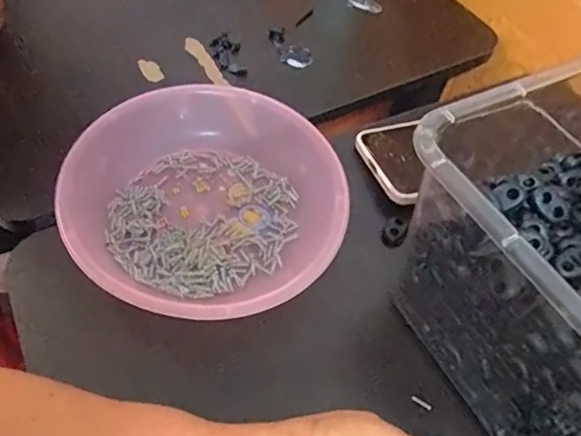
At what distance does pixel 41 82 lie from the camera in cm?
55.8

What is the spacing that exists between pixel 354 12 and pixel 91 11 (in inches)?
10.75

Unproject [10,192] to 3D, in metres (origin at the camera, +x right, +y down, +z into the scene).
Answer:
(-0.334, -0.030, 0.597)

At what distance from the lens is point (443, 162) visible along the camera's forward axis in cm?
25.5

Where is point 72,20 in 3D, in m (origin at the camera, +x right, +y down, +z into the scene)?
(-0.232, -0.210, 0.538)

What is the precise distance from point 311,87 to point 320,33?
0.053 meters

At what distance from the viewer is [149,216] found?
37.9cm

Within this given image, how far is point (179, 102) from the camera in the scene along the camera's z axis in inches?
15.82

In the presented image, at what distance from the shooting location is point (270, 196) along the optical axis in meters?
0.403

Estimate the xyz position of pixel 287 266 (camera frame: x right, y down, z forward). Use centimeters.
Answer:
(-0.5, 3.1, 36.1)

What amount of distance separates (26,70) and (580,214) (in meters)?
0.511

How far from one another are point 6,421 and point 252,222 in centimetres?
20.3

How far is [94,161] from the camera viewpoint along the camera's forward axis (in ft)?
1.241

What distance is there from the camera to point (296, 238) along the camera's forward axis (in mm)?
381

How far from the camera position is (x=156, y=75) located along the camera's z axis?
1.522 ft

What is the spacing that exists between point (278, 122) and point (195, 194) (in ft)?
0.274

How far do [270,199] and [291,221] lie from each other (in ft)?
0.077

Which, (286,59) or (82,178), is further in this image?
(286,59)

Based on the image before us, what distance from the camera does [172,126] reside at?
1.330ft
